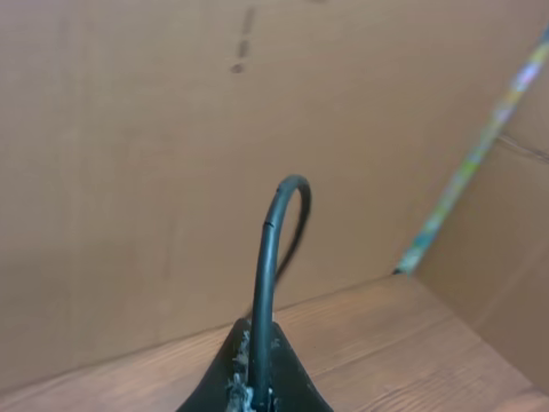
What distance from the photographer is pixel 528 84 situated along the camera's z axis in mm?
803

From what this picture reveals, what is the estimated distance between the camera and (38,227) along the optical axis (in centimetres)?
42.7

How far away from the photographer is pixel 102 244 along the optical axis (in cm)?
48.9

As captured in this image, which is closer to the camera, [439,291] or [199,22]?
[199,22]

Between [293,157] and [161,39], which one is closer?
[161,39]

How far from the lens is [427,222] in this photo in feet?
3.155

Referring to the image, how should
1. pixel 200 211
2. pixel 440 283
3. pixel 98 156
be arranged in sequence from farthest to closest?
1. pixel 440 283
2. pixel 200 211
3. pixel 98 156

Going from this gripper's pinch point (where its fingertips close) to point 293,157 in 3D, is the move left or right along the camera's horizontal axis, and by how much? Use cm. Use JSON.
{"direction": "right", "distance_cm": 3.3}

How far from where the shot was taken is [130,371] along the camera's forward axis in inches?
24.62

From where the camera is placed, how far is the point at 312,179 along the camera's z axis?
0.636 m

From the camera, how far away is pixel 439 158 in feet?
2.655

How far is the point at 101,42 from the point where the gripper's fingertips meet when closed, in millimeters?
358

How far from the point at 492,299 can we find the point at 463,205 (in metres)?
0.236

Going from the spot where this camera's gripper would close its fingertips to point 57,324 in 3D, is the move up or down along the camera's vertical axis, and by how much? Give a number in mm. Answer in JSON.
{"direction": "down", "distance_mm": 138}

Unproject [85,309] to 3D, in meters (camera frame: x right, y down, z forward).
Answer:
(-0.281, 0.153, 0.538)

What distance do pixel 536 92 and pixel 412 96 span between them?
35.5cm

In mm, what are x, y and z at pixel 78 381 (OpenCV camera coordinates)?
(-319, 285, 587)

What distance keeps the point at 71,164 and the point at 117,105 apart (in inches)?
3.31

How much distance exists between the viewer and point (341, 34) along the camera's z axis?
19.21 inches

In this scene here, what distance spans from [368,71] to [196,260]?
0.395 meters

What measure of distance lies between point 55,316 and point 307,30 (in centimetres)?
51.8

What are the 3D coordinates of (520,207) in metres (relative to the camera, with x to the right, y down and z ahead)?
(0.549, 0.004, 0.841)

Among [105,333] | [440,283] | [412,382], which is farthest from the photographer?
[440,283]

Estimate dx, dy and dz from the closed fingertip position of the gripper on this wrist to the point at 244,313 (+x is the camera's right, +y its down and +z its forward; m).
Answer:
(-0.059, 0.187, 0.673)

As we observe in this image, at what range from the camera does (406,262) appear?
3.480ft

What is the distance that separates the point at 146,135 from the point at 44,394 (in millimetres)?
446

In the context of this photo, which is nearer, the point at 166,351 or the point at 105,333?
the point at 105,333
